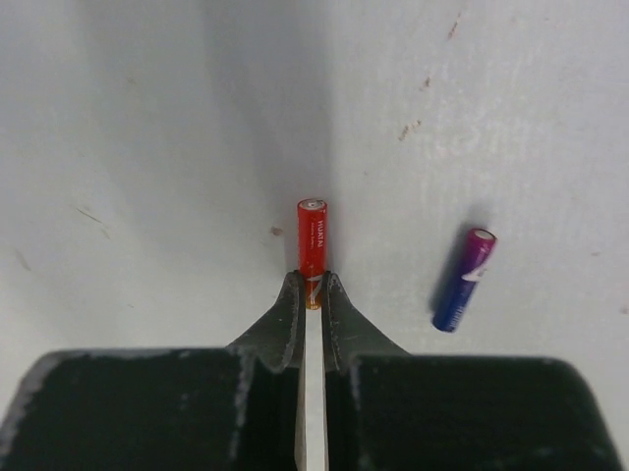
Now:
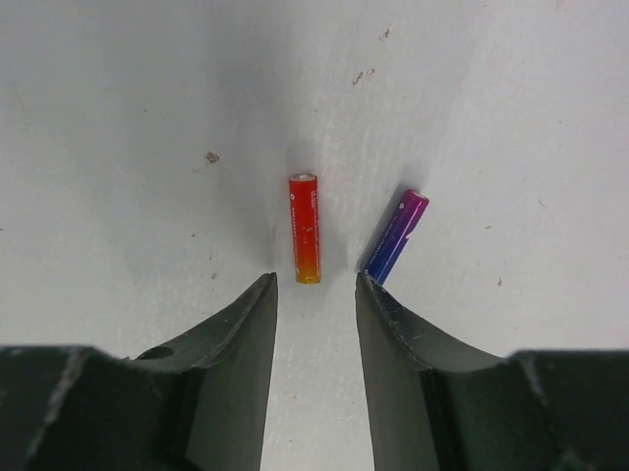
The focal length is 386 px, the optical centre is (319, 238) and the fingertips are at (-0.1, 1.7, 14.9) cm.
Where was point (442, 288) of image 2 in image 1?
[544, 322]
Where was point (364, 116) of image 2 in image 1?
[417, 168]
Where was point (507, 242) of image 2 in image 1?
[628, 266]
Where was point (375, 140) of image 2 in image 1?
[435, 188]
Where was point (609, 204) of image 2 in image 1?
out of view
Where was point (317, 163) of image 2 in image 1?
[378, 221]
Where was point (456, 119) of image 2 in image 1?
[530, 147]
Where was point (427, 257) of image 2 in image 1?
[517, 292]
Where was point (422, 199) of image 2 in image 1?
[486, 238]
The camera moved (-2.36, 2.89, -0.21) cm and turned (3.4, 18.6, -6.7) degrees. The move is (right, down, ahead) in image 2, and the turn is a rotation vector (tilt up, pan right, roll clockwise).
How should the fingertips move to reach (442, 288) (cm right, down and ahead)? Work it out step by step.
Same point in image 1: (544, 322)
Lens distortion: small
Without the rotation = (544, 322) rotated by (-3.4, -18.6, 6.7) degrees = (390, 352)
Disparity in y = 352 − 288 = 64 px
Pixels from centre = 352 − 238 = 114 px
Depth = (focal length × move down − pixels from centre × move ahead) / disparity = (386 × 2.89 − 114 × (-0.21)) / 64 = (1115.54 − (-23.94)) / 64 = 1139.48 / 64 = 17.8 cm
Right of the camera = (x − centre x) × depth / focal length = (442 − 319) × 17.8 / 386 = 5.7 cm
Down from the camera = (y − centre y) × depth / focal length = (288 − 238) × 17.8 / 386 = 2.3 cm
Offset = (right, down, depth) − fingertips = (5.7, 2.3, 17.8) − (-0.1, 1.7, 14.9) = (5.8, 0.6, 2.9) cm
Between the fingers? no
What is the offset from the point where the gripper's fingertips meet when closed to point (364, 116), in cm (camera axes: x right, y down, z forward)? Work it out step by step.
Same point in image 1: (417, 168)
Lens distortion: small
Without the rotation = (417, 168) rotated by (-3.4, -18.6, 6.7) degrees = (295, 198)
Disparity in y = 198 − 116 = 82 px
Pixels from centre = 198 − 238 = -40 px
Depth = (focal length × move down − pixels from centre × move ahead) / disparity = (386 × 2.89 − (-40) × (-0.21)) / 82 = (1115.54 − 8.4) / 82 = 1107.14 / 82 = 13.5 cm
Right of the camera = (x − centre x) × depth / focal length = (364 − 319) × 13.5 / 386 = 1.6 cm
Down from the camera = (y − centre y) × depth / focal length = (116 − 238) × 13.5 / 386 = -4.3 cm
Offset = (right, down, depth) − fingertips = (1.6, -4.3, 13.5) − (-0.1, 1.7, 14.9) = (1.7, -6.0, -1.4) cm
Between the fingers? no
